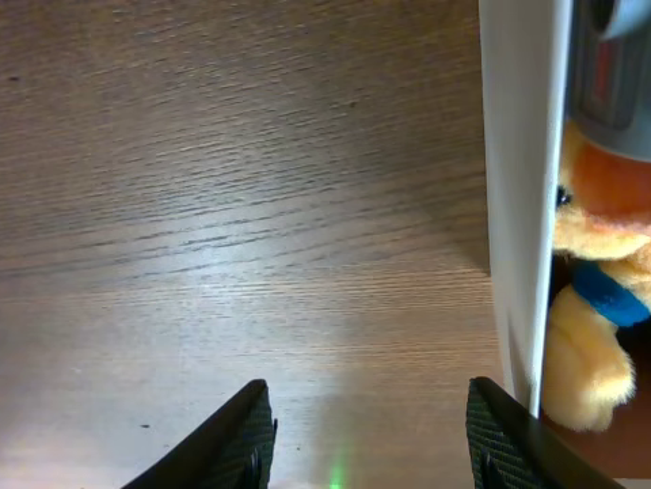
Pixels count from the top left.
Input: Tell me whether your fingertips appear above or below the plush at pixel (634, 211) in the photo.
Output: below
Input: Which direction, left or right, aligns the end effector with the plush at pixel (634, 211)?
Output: right
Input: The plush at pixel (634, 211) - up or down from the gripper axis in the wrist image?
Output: up
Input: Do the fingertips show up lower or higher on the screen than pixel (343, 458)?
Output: higher
